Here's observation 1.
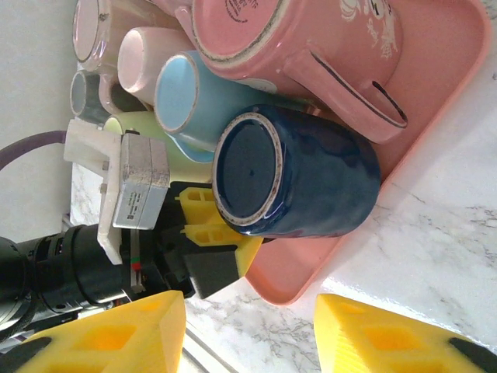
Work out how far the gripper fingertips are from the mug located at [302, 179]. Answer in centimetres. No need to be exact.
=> about 9 cm
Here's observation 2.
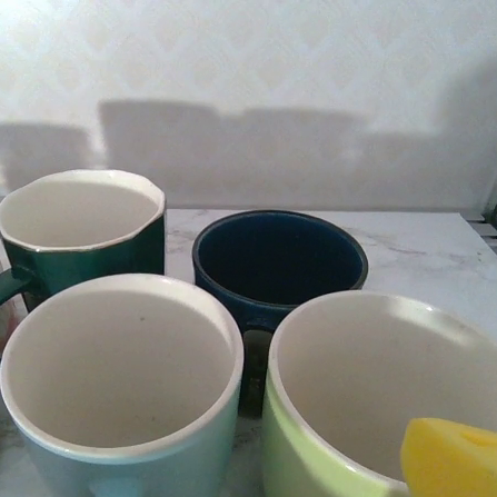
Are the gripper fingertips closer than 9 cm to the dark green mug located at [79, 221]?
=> no
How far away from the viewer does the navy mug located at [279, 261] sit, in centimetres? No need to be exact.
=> about 27 cm
